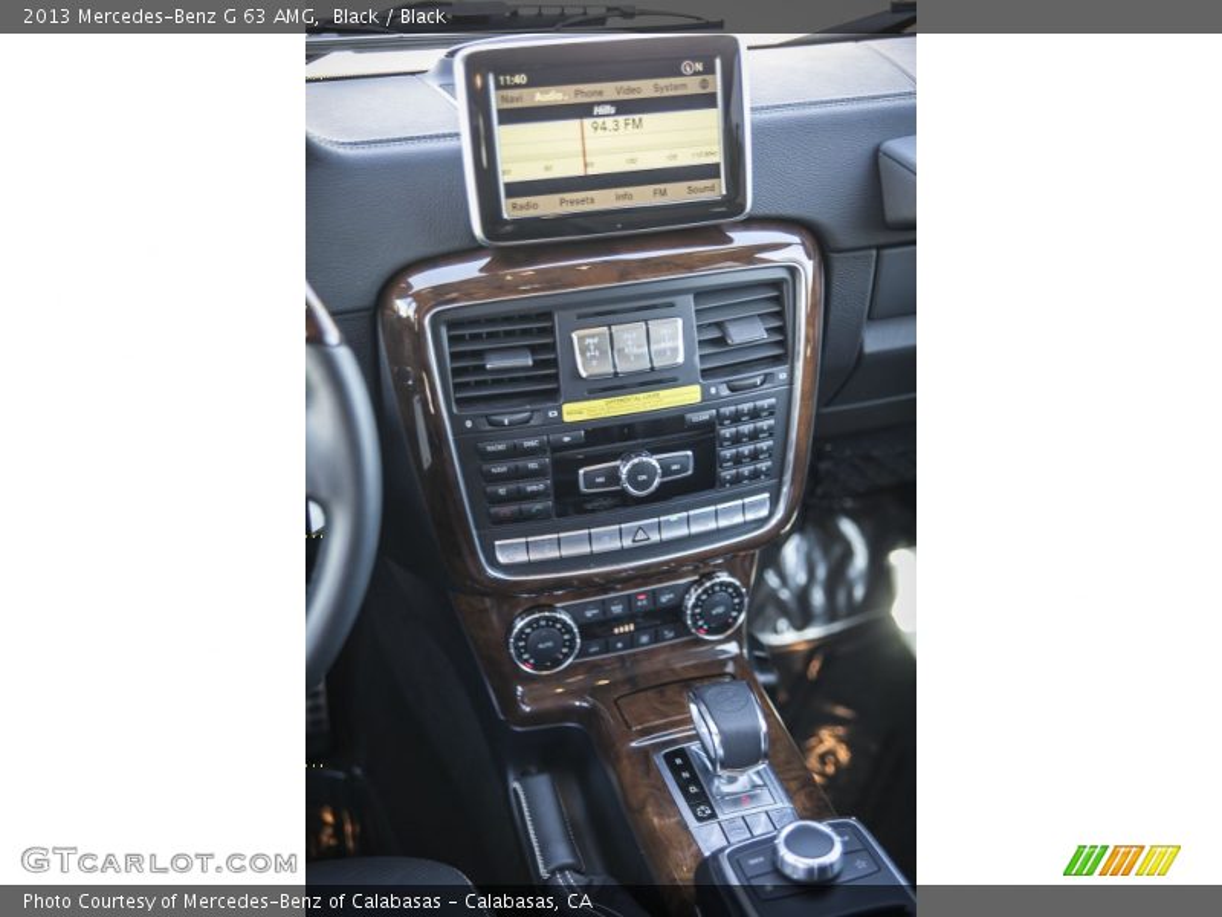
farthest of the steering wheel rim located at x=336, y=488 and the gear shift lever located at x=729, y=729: the gear shift lever
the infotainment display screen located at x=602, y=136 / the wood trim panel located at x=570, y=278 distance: 0.12 metres
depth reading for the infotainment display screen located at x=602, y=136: 1.12 metres
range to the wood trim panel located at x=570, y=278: 1.21 metres
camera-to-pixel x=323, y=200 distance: 1.17 metres
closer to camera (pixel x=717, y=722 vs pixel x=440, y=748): pixel x=717, y=722
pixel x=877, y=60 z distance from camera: 1.32 metres
